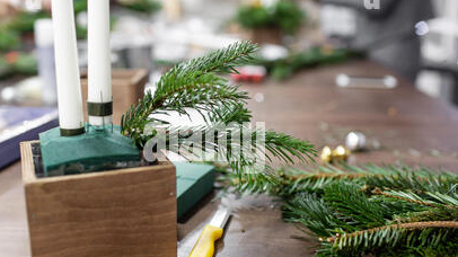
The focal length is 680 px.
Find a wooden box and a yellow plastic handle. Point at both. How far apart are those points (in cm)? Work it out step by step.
Wooden box: at (99, 222), depth ≈ 56.3 cm
Yellow plastic handle: at (201, 256), depth ≈ 61.4 cm
Difference in the image plane ≈ 9.2 cm
Depth difference = 61.4 − 56.3 = 5.1 cm
Straight-line distance = √(difference in the image plane² + depth difference²) = √(9.2² + 5.1²) = 10.5 cm
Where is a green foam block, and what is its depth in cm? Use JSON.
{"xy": [87, 151], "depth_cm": 56.6}
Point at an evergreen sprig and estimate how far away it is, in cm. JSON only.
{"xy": [216, 112], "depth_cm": 61.5}
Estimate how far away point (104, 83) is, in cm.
59.0
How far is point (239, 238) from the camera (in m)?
0.672
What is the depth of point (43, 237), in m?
0.553
